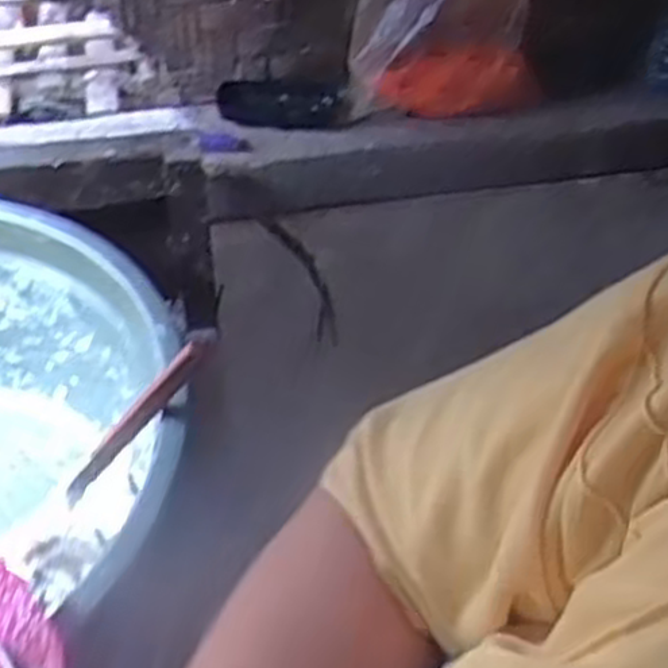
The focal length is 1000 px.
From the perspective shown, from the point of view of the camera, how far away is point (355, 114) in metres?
0.898

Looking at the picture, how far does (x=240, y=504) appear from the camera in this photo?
39.87 inches

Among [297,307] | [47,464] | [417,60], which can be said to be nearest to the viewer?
[47,464]

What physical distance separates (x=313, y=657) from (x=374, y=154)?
1.967 ft

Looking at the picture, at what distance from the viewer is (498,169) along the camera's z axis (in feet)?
3.026

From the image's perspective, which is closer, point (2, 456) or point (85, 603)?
point (85, 603)

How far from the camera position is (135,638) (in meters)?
0.877

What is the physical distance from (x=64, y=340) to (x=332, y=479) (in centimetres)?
42.0

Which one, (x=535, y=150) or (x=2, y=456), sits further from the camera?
(x=535, y=150)

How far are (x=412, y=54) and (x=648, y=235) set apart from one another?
316mm

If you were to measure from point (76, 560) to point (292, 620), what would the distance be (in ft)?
1.217

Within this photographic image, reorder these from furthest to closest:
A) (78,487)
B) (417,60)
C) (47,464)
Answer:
(417,60) > (47,464) > (78,487)

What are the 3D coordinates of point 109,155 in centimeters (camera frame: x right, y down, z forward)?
(-17.0, -13.5, 73.8)

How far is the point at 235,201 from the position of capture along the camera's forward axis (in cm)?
87.8

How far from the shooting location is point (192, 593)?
927mm

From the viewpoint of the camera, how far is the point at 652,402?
26.6 centimetres

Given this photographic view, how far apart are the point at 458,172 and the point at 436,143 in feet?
0.147

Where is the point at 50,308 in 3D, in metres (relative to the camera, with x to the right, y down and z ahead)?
(-0.212, -0.019, 0.731)

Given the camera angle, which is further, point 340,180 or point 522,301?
point 522,301

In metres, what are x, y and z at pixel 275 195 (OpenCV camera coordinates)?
(-0.053, -0.126, 0.898)

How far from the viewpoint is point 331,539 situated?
0.370m

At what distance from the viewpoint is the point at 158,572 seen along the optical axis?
0.920 metres

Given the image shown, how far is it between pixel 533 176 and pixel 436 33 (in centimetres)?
17.8
